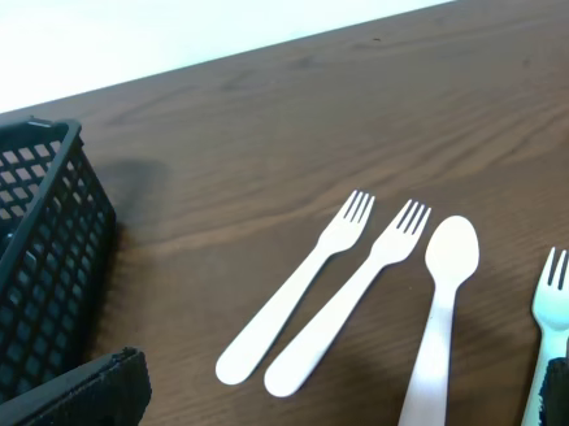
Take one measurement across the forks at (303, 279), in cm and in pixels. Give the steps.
Real size ≈ 16.0 cm
Endpoints: (221, 381), (365, 204)
Size in the image = sqrt((365 - 221)^2 + (381 - 204)^2) = 228 px
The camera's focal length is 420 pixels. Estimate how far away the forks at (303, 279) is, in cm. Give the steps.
Distance from the camera = focal length * real size / size in the image = 420 * 16.0 / 228 = 29.5 cm
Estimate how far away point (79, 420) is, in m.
0.073
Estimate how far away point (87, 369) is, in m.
0.084
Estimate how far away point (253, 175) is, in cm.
37.0
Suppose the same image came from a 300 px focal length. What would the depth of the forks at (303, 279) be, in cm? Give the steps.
Distance from the camera = focal length * real size / size in the image = 300 * 16.0 / 228 = 21.1 cm
